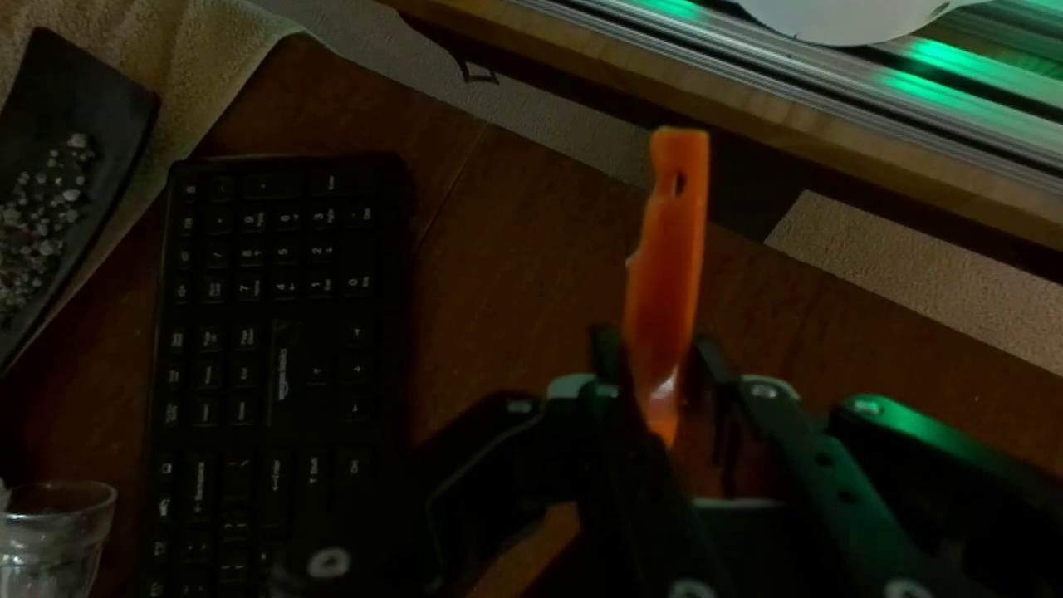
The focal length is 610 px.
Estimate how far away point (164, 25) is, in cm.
38.0
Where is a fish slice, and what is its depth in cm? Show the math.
Location: (675, 242)
Opposite edges: (626, 281), (699, 291)
Size in the image = sqrt((699 - 626)**2 + (291 - 281)**2) = 74 px
Physical size ~ 1.9 cm
Depth = focal length * physical size / size in the image = 610 * 1.9 / 74 = 15.7 cm
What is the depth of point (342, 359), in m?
0.31
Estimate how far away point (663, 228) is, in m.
0.15
